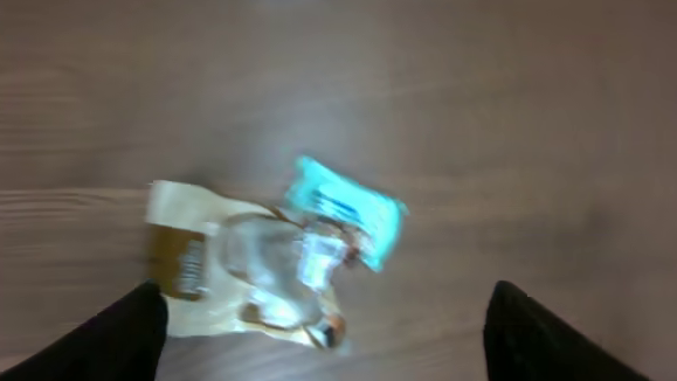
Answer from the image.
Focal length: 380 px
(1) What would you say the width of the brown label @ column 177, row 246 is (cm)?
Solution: 5.4 cm.
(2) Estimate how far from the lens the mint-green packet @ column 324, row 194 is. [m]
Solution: 0.402 m.
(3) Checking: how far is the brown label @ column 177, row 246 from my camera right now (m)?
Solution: 0.392 m.
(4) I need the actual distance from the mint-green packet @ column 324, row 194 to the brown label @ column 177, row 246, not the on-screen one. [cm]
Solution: 16.2 cm.
